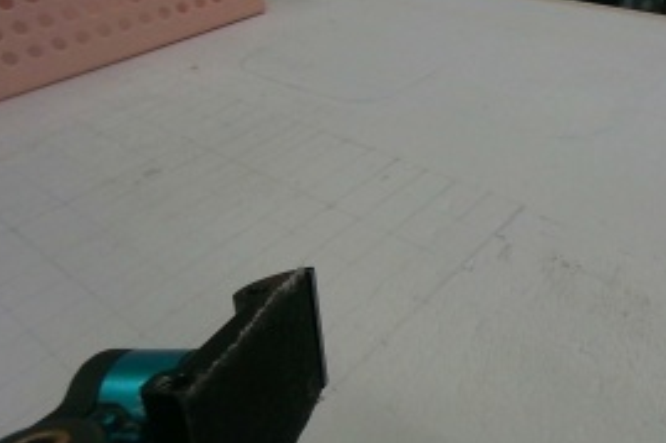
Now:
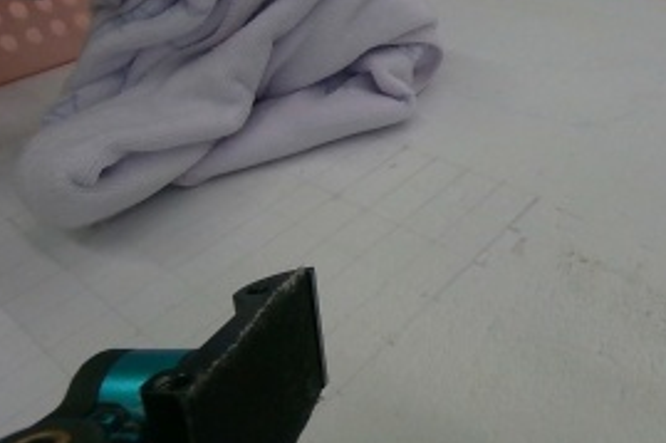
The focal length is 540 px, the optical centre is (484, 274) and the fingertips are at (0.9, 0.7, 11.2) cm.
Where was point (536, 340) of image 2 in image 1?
[520, 339]
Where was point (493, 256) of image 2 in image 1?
[480, 261]
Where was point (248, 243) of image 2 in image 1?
[247, 251]
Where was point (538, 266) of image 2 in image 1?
[523, 270]
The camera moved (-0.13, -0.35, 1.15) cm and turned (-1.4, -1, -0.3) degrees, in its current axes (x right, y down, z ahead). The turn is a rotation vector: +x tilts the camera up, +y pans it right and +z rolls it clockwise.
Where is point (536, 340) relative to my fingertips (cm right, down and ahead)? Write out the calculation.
Same point in image 1: (520, 339)
Lens distortion: small
With the camera's turn undone = (520, 339) rotated by (1.4, 1, 0.3) degrees = (529, 326)
Disparity in y = 326 - 340 = -14 px
Pixels from centre = 326 - 274 = 52 px
Depth = (focal length × move down - pixels from centre × move ahead) / disparity = (540 × (-0.35) - 52 × 1.15) / (-14) = (-189 - 59.8) / (-14) = -248.8 / (-14) = 17.8 cm
Right of the camera = (x - centre x) × depth / focal length = (536 - 484) × 17.8 / 540 = 1.7 cm
Down from the camera = (y - centre y) × depth / focal length = (340 - 274) × 17.8 / 540 = 2.2 cm
Offset = (right, down, depth) - fingertips = (1.7, 2.2, 17.8) - (0.9, 0.7, 11.2) = (0.8, 1.5, 6.6) cm
Between the fingers? no
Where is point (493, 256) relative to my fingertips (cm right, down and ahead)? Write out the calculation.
Same point in image 1: (480, 261)
Lens distortion: small
With the camera's turn undone = (480, 261) rotated by (1.4, 1, 0.3) degrees = (490, 248)
Disparity in y = 248 - 256 = -8 px, too small to triangulate
Depth by eye ≈ 21.0 cm
Right of the camera = (x - centre x) × depth / focal length = (493 - 484) × 21.0 / 540 = 0.3 cm
Down from the camera = (y - centre y) × depth / focal length = (256 - 274) × 21.0 / 540 = -0.7 cm
Offset = (right, down, depth) - fingertips = (0.3, -0.7, 21.0) - (0.9, 0.7, 11.2) = (-0.6, -1.4, 9.8) cm
Between the fingers? no
